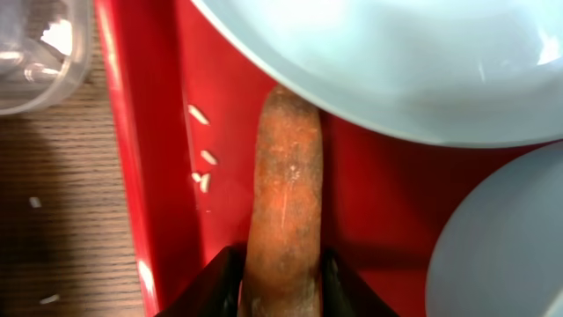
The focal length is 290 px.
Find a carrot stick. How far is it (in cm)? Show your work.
Position in the image: (288, 184)
Opposite edges: (253, 200), (321, 201)
Apparent size = √((321 − 253)² + (201 − 200)²) = 68 px
Actual size ≈ 1.9 cm
Distance from the camera = focal length × actual size ÷ apparent size = 290 × 1.9 ÷ 68 = 8.1 cm
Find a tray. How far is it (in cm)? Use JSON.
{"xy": [369, 194], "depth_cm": 9.7}
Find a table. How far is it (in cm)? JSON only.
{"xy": [61, 219], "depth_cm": 9.5}
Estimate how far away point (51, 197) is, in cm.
9.3
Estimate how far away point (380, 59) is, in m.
0.09
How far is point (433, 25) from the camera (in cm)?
8.6
